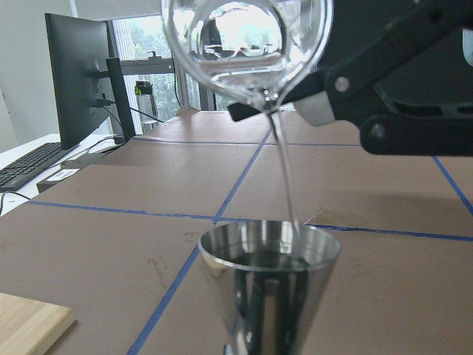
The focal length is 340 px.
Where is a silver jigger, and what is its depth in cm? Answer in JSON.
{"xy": [268, 275], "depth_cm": 9.6}
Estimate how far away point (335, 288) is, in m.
0.405
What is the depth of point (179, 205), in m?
0.628
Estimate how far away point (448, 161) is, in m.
0.732
